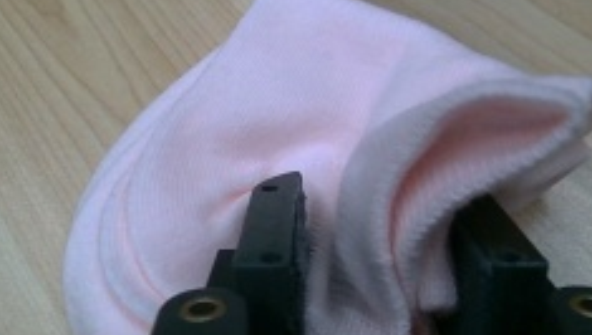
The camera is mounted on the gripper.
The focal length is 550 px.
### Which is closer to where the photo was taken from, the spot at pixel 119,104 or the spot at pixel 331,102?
The spot at pixel 331,102.

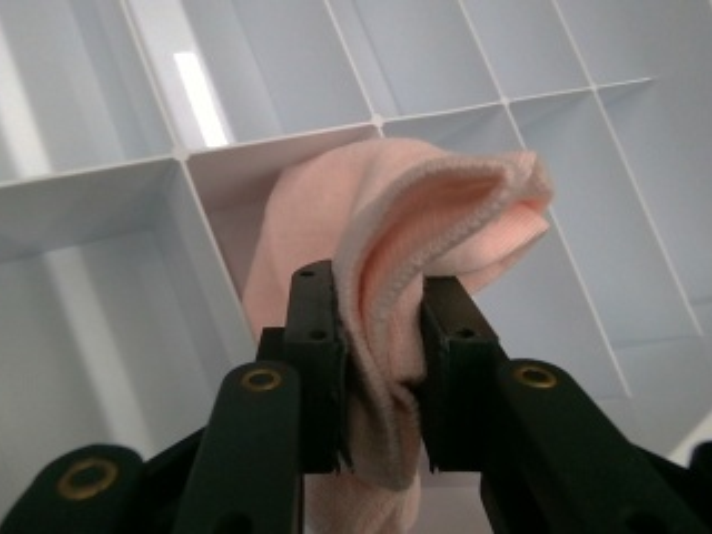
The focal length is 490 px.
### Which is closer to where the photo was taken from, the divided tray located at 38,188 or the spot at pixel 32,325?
The divided tray located at 38,188.

